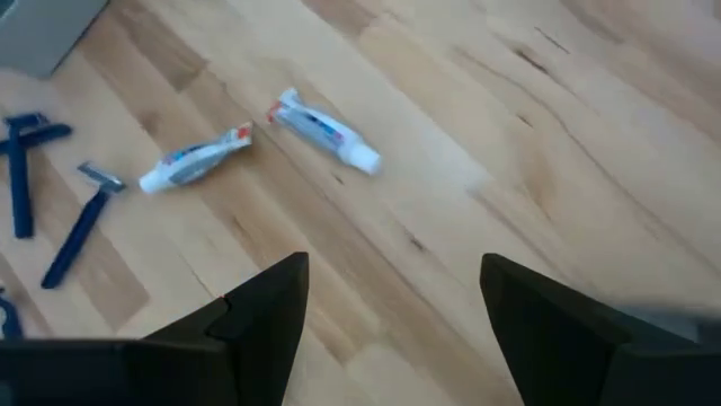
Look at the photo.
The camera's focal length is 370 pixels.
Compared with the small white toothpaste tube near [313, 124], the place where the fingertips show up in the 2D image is lower.
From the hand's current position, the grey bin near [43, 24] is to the left.
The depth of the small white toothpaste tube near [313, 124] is 277 mm.
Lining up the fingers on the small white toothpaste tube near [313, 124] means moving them 48 mm to the left and 15 mm up.
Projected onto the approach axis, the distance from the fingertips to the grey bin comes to 245 mm.
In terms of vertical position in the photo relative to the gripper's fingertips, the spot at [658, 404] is further down.
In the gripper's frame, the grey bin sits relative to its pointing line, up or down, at 91 mm up.
